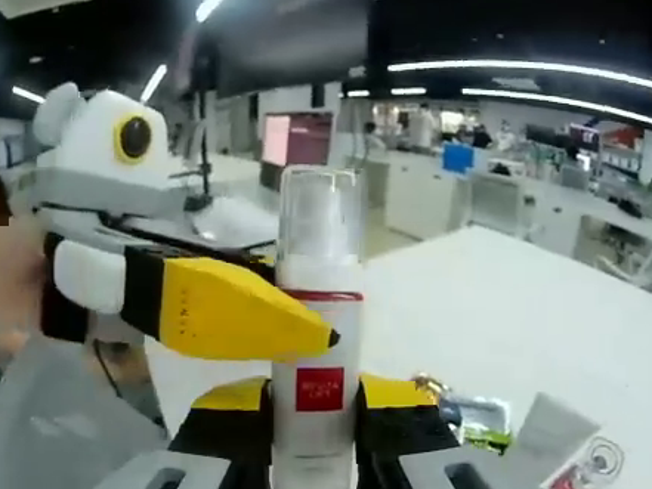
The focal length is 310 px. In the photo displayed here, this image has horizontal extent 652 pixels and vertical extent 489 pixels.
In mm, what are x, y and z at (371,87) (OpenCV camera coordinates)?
(837, -2798, 5071)

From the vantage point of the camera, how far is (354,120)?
196.51 inches

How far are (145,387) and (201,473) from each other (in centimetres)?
42.4

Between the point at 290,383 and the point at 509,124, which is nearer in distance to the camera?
the point at 290,383

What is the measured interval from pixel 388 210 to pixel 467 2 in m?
2.69

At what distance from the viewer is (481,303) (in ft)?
2.05

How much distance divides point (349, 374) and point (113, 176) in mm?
141

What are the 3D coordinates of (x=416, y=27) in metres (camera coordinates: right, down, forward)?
(1.267, -2.975, 3.420)

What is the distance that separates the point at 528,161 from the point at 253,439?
18.032 feet

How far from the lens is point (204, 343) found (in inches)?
3.15

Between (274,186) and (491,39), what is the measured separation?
4.22m

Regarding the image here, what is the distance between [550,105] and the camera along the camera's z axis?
3.71m

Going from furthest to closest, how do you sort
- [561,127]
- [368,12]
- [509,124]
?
[509,124], [561,127], [368,12]

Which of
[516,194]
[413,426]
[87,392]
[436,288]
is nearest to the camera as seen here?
[413,426]

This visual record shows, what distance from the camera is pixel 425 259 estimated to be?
851 mm

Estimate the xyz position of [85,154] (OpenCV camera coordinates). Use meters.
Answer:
(-0.113, -0.042, 0.111)

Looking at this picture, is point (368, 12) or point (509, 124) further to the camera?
point (509, 124)

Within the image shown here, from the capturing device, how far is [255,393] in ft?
0.30

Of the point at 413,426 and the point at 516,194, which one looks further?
the point at 516,194

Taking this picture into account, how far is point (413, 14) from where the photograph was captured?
121.15 inches

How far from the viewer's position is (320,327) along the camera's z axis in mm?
82

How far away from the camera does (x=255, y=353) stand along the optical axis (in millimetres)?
81

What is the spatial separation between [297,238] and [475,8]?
4095 mm
